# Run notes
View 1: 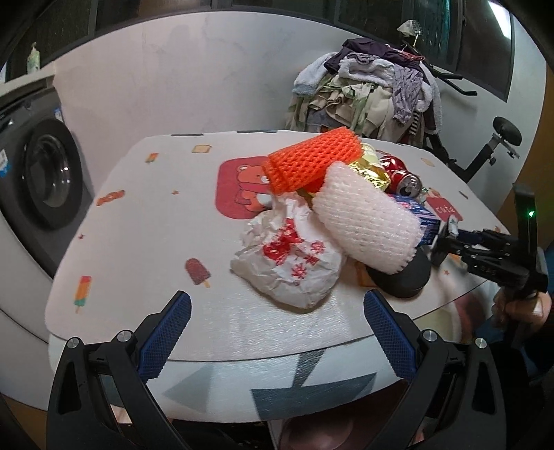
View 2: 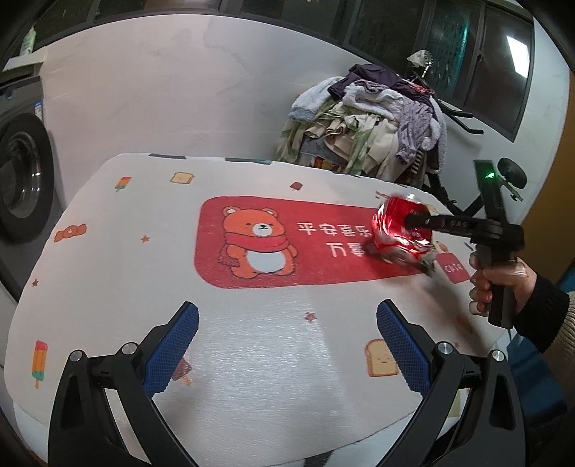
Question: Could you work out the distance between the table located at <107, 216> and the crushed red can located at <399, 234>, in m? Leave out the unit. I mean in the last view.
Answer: 0.433

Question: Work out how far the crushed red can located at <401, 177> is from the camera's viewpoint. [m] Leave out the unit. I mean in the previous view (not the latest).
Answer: 0.304

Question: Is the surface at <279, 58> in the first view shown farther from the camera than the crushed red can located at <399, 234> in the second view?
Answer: yes

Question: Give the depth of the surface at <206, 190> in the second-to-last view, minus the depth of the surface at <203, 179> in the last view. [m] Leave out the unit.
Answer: -0.050

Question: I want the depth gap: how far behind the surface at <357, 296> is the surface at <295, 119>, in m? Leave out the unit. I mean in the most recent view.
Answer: 0.709

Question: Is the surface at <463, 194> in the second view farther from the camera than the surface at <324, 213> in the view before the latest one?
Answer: yes

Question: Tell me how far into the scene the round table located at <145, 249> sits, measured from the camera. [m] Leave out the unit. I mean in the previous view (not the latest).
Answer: 0.237

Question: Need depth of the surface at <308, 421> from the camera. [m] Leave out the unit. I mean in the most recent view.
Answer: 0.139

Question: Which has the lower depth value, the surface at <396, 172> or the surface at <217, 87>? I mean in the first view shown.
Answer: surface at <396, 172>

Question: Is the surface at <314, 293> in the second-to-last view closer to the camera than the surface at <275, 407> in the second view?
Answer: no

